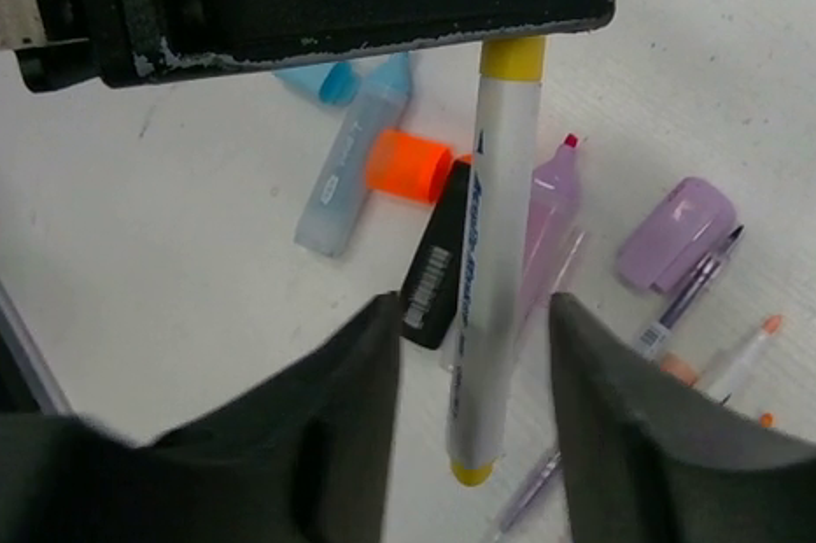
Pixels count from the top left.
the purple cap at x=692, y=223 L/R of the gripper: right
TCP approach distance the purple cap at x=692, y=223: 0.064 m
